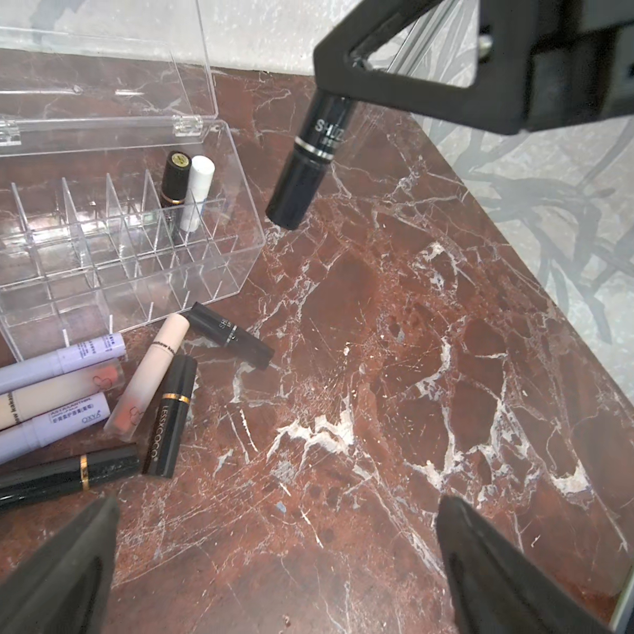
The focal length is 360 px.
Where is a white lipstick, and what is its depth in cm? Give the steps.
Location: (197, 192)
Endpoints: (190, 233), (204, 156)
Apparent span = √((204 - 190)² + (233 - 156)²) = 78 px
Actual span ≈ 6.9 cm
Depth = focal length · actual span / apparent span = 360 · 6.9 / 78 = 31.8 cm
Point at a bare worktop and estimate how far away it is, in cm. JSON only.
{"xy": [401, 357], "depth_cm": 37.3}
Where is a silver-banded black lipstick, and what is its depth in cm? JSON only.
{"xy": [304, 164], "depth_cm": 16.8}
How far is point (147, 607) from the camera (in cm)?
20.7
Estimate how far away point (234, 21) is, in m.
0.487
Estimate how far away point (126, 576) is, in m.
0.210
